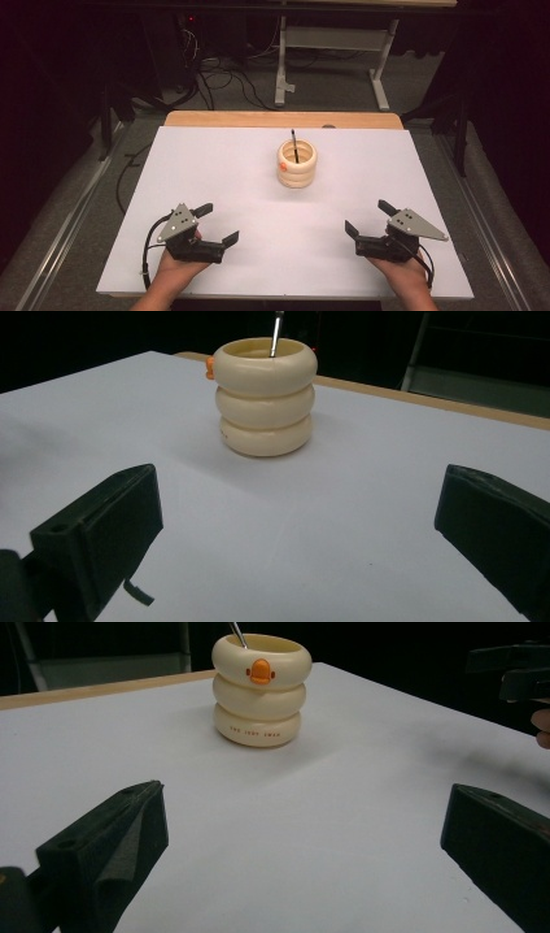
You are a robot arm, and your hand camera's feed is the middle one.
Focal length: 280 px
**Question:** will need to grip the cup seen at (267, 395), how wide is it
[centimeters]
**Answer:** 9.6 centimeters

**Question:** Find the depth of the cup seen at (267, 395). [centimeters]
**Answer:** 24.8 centimeters

